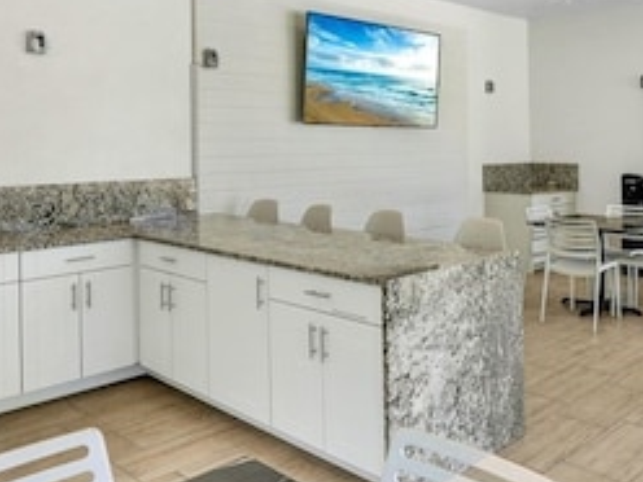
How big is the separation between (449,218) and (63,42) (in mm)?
4107

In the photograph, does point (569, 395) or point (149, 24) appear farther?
point (149, 24)

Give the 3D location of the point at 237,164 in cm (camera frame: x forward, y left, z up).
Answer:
(527, 61, 61)

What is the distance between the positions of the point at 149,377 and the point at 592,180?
17.2ft

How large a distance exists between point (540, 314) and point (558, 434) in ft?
7.52

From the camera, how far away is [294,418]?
3.26 meters

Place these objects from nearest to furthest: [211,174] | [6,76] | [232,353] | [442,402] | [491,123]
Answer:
1. [442,402]
2. [232,353]
3. [6,76]
4. [211,174]
5. [491,123]

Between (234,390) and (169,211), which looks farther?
(169,211)

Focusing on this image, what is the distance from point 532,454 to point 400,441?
6.73 feet

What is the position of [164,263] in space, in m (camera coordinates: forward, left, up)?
(4.05, 0.86, -0.09)

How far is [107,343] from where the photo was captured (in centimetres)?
426

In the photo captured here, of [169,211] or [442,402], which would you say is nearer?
[442,402]

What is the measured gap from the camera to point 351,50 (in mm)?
5742

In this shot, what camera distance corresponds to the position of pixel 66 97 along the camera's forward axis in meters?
4.46

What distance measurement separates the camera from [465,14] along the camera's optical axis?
6973 mm

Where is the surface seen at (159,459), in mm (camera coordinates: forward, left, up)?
(3448, 715, -976)

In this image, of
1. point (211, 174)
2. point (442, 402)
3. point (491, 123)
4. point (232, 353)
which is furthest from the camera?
point (491, 123)

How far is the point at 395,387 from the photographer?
277cm

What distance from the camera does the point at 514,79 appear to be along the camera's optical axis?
7.66 m

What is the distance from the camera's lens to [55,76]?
4402 millimetres

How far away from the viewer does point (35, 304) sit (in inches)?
156

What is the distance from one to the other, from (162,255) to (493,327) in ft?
6.38

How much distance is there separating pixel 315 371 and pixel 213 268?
0.86 meters
